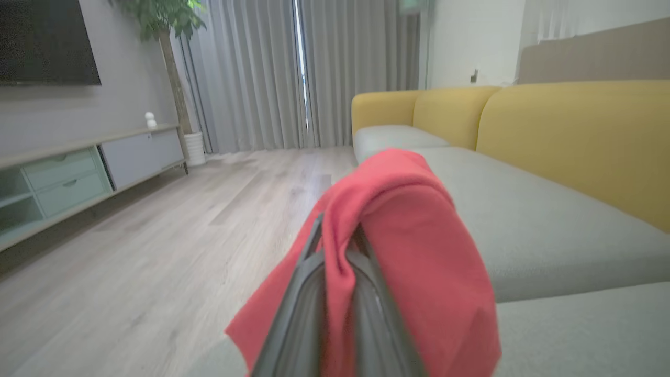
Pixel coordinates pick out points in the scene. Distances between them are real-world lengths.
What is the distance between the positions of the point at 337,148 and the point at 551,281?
294.6cm

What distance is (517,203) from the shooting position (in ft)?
2.266

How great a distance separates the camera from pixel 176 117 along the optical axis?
284.6 centimetres

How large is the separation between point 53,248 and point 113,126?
47.19 inches

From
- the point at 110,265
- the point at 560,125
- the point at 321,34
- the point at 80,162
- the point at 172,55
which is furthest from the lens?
the point at 321,34

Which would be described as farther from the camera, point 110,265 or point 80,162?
point 80,162

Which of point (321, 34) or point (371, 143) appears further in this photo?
point (321, 34)

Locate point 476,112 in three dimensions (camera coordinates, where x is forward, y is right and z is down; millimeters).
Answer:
(1466, 816, -510)

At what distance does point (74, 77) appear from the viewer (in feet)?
5.403

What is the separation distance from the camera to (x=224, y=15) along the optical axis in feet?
9.733

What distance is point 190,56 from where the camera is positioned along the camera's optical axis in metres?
3.107

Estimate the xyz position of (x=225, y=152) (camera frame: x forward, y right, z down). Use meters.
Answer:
(3.514, -1.503, -0.657)

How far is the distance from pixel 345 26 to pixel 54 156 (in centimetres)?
300.5

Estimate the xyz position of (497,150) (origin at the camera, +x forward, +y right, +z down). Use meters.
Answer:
(1.288, 0.824, -0.253)

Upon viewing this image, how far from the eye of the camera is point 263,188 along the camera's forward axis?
2.056 m

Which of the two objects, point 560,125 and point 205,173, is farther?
point 205,173

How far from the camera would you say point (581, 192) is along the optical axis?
2.538 ft

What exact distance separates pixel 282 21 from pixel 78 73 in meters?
2.152

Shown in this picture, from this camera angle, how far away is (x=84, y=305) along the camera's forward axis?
36.40 inches

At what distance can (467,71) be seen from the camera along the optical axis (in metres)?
2.082

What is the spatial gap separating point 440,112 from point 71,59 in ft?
8.565

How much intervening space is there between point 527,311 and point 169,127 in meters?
2.715

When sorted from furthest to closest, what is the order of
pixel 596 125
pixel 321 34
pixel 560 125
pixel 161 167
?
pixel 321 34 → pixel 161 167 → pixel 560 125 → pixel 596 125
